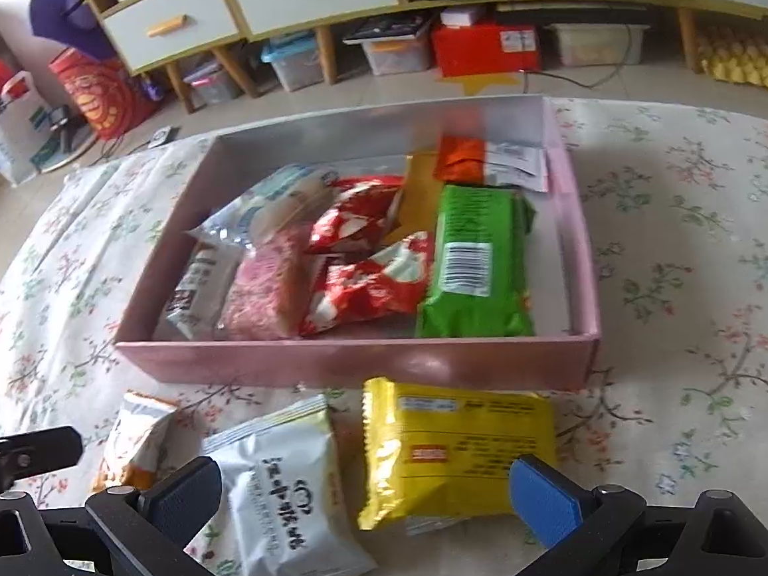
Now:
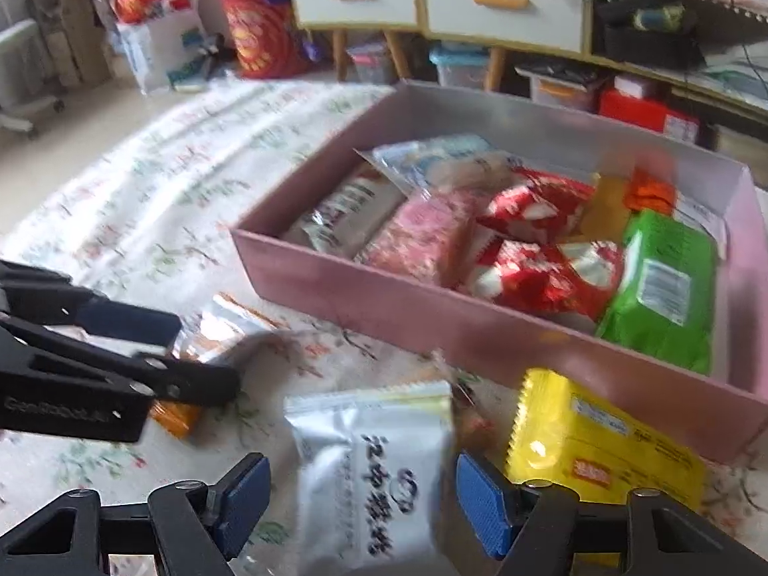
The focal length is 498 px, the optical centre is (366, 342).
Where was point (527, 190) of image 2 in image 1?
[336, 211]
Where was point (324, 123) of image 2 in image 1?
[167, 191]
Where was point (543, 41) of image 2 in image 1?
[360, 6]
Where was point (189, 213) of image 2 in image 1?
[83, 323]
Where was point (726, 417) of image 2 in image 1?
[553, 359]
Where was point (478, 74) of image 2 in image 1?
[313, 56]
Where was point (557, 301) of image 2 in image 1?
[382, 307]
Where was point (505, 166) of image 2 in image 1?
[320, 186]
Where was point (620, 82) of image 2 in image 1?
[446, 16]
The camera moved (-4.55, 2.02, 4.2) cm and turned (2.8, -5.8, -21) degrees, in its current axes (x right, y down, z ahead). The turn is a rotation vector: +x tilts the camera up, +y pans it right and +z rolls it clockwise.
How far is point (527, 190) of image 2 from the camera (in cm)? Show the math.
In image 1: (336, 211)
Lens distortion: too large to triangulate
Depth ~ 23.5 cm
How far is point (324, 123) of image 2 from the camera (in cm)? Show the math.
In image 1: (167, 191)
Lens distortion: too large to triangulate
Depth ~ 38.8 cm
